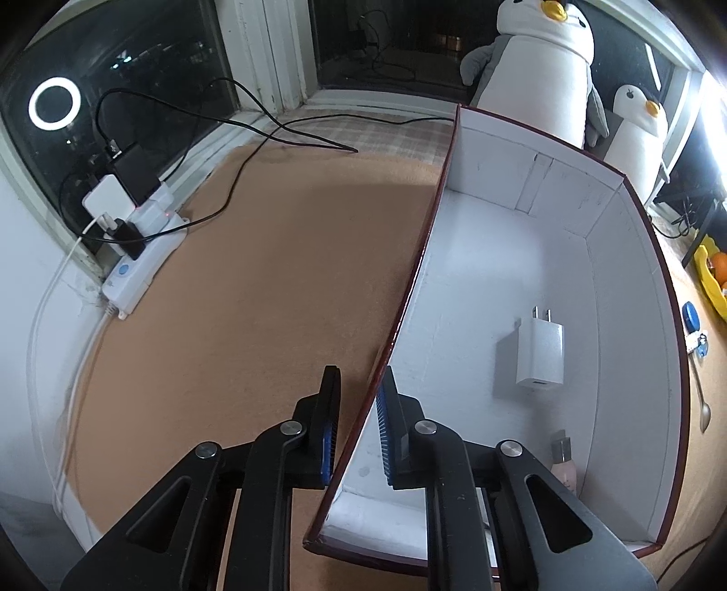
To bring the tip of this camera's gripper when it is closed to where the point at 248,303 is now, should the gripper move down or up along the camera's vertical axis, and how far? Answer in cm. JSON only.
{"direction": "up", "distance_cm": 3.4}

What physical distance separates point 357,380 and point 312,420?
0.11 metres

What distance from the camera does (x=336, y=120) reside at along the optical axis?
387 millimetres

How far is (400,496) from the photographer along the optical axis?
0.14m

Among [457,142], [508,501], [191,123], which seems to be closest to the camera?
[508,501]

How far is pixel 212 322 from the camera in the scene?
0.701 ft

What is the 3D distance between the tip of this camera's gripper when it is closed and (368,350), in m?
0.07

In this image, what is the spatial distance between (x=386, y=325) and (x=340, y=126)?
1.116 ft

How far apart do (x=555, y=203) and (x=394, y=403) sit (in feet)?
0.93

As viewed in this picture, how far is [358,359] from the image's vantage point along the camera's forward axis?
19.4cm

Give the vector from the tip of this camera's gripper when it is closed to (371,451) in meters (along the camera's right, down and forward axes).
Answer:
(0.008, 0.061, 0.031)

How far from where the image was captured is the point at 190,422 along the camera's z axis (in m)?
0.17

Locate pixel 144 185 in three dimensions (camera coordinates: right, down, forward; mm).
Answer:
(-234, -128, 218)

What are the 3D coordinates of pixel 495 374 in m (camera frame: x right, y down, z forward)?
(0.100, 0.052, 0.182)

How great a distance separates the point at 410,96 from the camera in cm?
38.7

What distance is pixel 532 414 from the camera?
0.540 ft

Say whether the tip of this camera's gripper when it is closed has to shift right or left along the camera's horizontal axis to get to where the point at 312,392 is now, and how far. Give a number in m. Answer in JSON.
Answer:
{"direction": "left", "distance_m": 0.032}

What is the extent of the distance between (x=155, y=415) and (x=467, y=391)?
24.7 cm

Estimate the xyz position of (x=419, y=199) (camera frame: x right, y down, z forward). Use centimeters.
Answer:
(6.3, -10.7, 27.3)

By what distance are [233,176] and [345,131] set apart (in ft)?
0.58

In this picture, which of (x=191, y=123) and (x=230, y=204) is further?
(x=191, y=123)

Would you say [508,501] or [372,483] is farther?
[372,483]

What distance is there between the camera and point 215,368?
194 millimetres

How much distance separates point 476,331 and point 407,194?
0.16 metres

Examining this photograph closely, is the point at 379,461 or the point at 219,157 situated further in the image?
the point at 219,157

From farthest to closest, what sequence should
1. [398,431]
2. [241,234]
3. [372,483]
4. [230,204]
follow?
[230,204]
[241,234]
[372,483]
[398,431]

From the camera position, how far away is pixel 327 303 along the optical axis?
8.54 inches
